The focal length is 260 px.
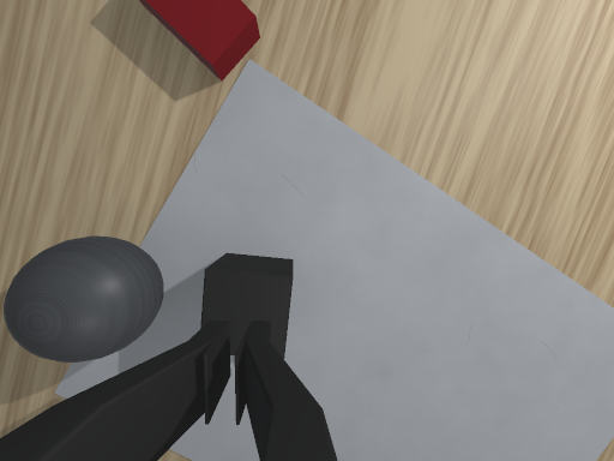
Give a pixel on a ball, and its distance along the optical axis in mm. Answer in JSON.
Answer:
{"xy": [83, 299], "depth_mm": 116}

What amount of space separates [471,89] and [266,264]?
183 mm

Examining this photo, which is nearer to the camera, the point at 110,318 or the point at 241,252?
the point at 110,318

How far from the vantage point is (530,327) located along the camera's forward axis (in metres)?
0.197

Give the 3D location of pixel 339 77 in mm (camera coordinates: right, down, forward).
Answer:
(22, -102, 171)

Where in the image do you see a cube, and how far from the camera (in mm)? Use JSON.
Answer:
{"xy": [248, 295], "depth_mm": 135}

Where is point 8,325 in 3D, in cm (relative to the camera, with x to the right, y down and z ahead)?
(-13.3, 4.2, 11.4)

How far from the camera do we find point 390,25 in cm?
17.0

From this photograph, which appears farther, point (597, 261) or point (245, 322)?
point (597, 261)

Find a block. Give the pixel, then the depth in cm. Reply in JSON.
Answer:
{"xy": [210, 29], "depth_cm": 14.6}

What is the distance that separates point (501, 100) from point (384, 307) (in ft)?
0.549

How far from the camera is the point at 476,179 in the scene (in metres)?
0.184

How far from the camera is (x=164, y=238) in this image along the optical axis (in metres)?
0.175

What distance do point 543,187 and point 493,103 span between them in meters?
0.072

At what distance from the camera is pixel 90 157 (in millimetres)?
169

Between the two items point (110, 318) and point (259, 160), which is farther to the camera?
point (259, 160)

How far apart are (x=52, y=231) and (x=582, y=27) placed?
38.6 cm

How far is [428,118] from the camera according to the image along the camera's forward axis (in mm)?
177

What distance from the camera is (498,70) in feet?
0.578

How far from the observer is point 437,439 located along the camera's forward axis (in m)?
0.203
